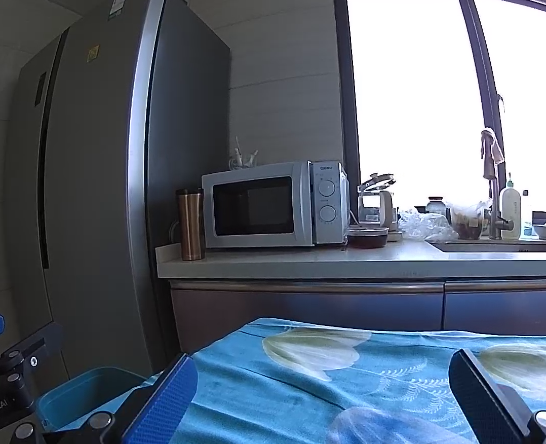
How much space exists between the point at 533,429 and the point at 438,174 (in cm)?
134.4

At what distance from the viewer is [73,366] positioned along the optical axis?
2.904 ft

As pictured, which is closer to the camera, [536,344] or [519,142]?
[536,344]

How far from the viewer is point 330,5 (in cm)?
121.3

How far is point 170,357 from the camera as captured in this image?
837 mm

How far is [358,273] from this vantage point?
2.183 ft

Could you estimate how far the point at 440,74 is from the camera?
1.176m

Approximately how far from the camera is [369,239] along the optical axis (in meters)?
0.877

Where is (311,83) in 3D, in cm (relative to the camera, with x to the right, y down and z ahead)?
(14.6, -60.1, 124.8)

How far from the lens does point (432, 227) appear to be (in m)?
1.001

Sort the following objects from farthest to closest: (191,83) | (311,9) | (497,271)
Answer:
(311,9) > (191,83) > (497,271)

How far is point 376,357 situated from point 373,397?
9.3 centimetres

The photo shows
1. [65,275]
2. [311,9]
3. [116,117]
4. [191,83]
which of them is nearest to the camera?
[116,117]

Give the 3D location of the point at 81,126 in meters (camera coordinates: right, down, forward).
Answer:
(-0.604, -0.315, 0.810)

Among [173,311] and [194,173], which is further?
[194,173]

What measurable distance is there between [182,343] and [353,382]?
647 mm

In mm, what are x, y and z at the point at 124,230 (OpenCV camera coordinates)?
(-390, 11, 753)

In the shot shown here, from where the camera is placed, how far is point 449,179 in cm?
118.6

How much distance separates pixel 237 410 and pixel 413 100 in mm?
1373

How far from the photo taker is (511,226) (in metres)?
0.919

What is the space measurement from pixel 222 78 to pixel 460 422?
140.8cm

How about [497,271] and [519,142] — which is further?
[519,142]

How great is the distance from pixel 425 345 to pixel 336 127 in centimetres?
103.2
